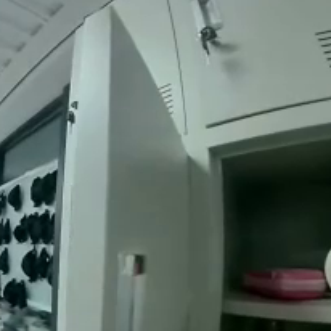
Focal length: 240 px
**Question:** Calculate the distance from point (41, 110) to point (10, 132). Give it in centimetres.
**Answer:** 61.4 centimetres.

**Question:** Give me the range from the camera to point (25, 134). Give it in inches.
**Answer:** 92.3 inches.

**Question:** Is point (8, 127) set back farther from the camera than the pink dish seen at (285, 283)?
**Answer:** Yep.

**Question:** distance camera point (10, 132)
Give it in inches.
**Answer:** 94.2 inches.

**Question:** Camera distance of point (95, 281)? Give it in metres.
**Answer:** 0.093 metres.

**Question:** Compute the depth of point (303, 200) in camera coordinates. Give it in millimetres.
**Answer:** 555 millimetres.

